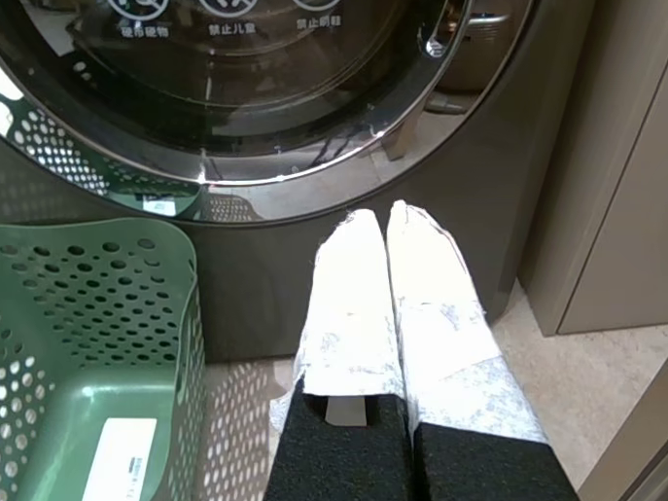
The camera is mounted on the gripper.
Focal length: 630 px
The actual distance between the surface at (287, 216) and the surface at (328, 171) is close to 7.2 centimetres.
Of the surface at (328, 171) and the surface at (569, 174), the one sitting further away is the surface at (569, 174).
The straight-line distance between the surface at (478, 170) and the surface at (179, 72) is 31.5 centimetres.
The surface at (521, 10) sits 52.6 centimetres from the camera.
The estimated depth of the surface at (287, 216) from the camera is 65.7 centimetres.
The segment joining the surface at (569, 174) and the surface at (521, 10) has a length of 25.2 centimetres.
Comparing the surface at (179, 72) and the surface at (478, 170), the smaller distance from the camera belongs to the surface at (179, 72).
